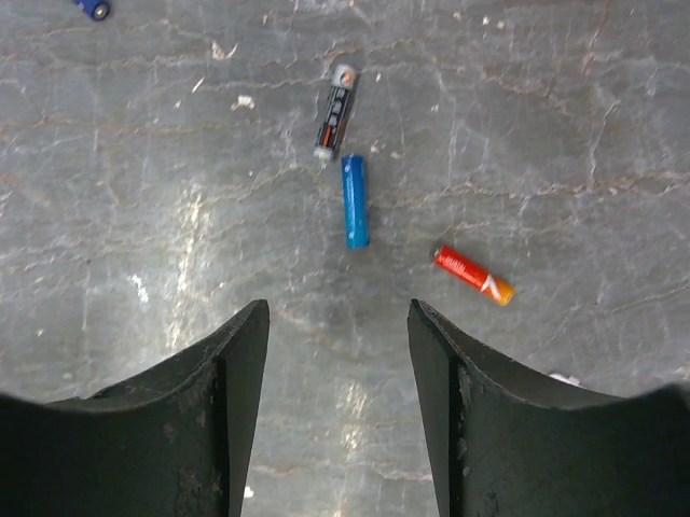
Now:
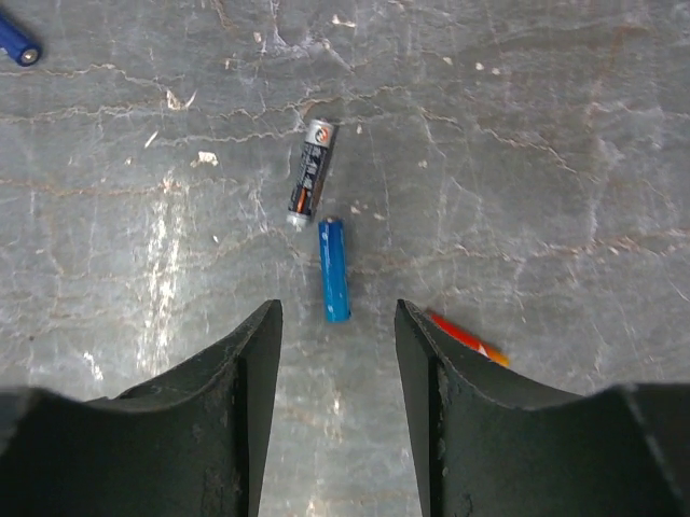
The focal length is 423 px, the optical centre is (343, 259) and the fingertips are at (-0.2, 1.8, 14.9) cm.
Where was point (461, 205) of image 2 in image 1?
[470, 146]
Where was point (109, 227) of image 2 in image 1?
[159, 162]
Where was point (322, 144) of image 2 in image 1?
[346, 87]
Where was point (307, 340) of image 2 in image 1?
[330, 269]
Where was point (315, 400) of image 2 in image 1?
[335, 325]
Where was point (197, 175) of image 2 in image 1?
[236, 116]
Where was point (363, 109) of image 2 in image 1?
[382, 59]
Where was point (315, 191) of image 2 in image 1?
[339, 128]
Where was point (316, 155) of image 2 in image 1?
[340, 96]
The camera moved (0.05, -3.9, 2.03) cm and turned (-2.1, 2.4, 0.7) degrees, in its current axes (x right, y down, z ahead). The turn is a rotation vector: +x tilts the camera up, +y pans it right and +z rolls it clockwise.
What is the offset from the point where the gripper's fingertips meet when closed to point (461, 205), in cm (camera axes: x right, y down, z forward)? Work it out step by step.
Match in image 1: (470, 146)
Lens distortion: small
Corrected for the turn = (470, 146) rotated by (2.1, -2.4, -0.7) degrees = (451, 129)
Shift in y = 129 - 205 = -76 px
Pixels from centre = 129 - 259 = -130 px
Depth = (focal length * move down - pixels from centre * move ahead) / shift = (423 * (-3.9) - (-130) * 2.03) / (-76) = (-1649.7 - (-263.9)) / (-76) = -1385.8 / (-76) = 18.2 cm
Right of the camera = (x - centre x) * depth / focal length = (461 - 343) * 18.2 / 423 = 5.1 cm
Down from the camera = (y - centre y) * depth / focal length = (205 - 259) * 18.2 / 423 = -2.3 cm
Offset = (right, down, depth) - fingertips = (5.1, -2.3, 18.2) - (-0.2, 1.8, 14.9) = (5.3, -4.1, 3.3) cm
Between the fingers? no
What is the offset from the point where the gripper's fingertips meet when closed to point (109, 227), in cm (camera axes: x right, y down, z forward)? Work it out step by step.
Match in image 1: (159, 162)
Lens distortion: small
Corrected for the turn = (159, 162) rotated by (2.1, -2.4, -0.7) degrees = (134, 146)
Shift in y = 146 - 227 = -81 px
Pixels from centre = 146 - 259 = -113 px
Depth = (focal length * move down - pixels from centre * move ahead) / shift = (423 * (-3.9) - (-113) * 2.03) / (-81) = (-1649.7 - (-229.39)) / (-81) = -1420.31 / (-81) = 17.5 cm
Right of the camera = (x - centre x) * depth / focal length = (109 - 343) * 17.5 / 423 = -9.7 cm
Down from the camera = (y - centre y) * depth / focal length = (227 - 259) * 17.5 / 423 = -1.3 cm
Offset = (right, down, depth) - fingertips = (-9.7, -1.3, 17.5) - (-0.2, 1.8, 14.9) = (-9.5, -3.1, 2.6) cm
Between the fingers? no
